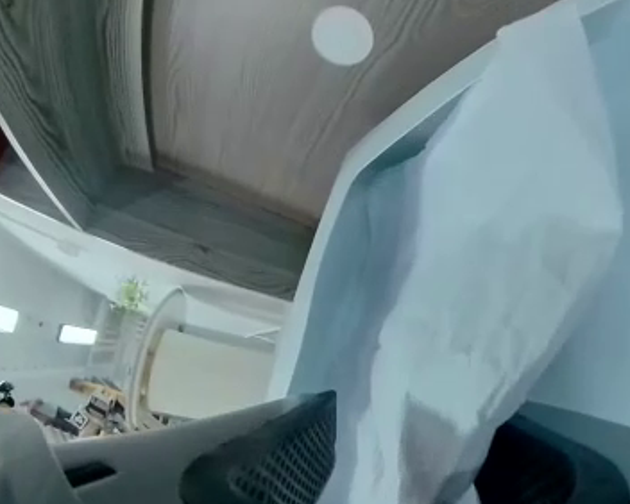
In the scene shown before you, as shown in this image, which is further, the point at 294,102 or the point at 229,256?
the point at 229,256

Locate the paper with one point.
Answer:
(494,263)

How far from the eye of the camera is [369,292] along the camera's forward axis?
16.9 centimetres

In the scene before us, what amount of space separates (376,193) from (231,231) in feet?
1.00

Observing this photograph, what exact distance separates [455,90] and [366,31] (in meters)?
0.11

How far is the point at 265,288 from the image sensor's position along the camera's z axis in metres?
0.42

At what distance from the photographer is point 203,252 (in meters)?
0.41

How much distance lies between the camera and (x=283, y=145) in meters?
0.31

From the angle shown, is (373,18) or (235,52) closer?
(373,18)

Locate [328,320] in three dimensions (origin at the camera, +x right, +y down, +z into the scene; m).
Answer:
(0.008, 0.044, 0.175)

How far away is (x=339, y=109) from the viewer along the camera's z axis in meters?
0.25

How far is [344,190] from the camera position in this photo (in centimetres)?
18.9

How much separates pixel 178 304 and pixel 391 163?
147.8 centimetres

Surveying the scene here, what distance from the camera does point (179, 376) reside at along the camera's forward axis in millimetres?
871

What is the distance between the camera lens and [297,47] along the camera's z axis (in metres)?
0.20

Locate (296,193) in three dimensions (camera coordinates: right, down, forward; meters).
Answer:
(-0.028, -0.082, 0.395)

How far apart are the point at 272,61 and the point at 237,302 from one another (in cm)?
134.0

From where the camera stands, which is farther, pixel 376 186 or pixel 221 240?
pixel 221 240
